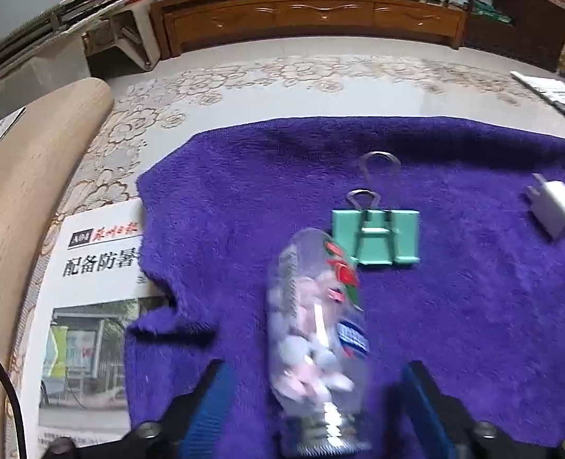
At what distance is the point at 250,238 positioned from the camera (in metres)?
0.167

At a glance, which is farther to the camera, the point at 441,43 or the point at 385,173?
the point at 441,43

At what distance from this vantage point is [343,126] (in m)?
0.182

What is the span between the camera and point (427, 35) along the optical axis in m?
1.611

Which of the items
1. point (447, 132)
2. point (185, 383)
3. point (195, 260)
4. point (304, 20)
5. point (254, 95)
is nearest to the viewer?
point (185, 383)

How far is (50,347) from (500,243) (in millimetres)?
267

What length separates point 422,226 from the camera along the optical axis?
0.166 metres

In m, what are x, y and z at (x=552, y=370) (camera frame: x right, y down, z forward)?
(0.132, 0.064, 0.105)

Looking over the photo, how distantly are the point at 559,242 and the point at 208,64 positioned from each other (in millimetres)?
1681

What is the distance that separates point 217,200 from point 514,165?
20.7cm

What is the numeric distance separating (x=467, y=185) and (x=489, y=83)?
0.839 ft

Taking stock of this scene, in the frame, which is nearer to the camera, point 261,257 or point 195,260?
point 195,260

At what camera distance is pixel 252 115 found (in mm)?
263

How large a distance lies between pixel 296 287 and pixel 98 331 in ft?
0.377

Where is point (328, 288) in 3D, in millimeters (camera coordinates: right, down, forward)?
(16, 20, 107)

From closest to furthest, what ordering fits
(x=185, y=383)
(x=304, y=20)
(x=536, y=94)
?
1. (x=185, y=383)
2. (x=536, y=94)
3. (x=304, y=20)

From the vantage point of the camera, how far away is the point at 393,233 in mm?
146

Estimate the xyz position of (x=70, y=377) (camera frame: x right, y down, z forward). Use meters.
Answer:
(-0.115, 0.070, 0.129)

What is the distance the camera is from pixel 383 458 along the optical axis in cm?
9.5

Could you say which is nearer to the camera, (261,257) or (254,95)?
(261,257)

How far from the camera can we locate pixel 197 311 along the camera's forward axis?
0.112 m

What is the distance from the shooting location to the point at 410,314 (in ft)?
0.440

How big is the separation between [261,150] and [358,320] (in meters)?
0.116
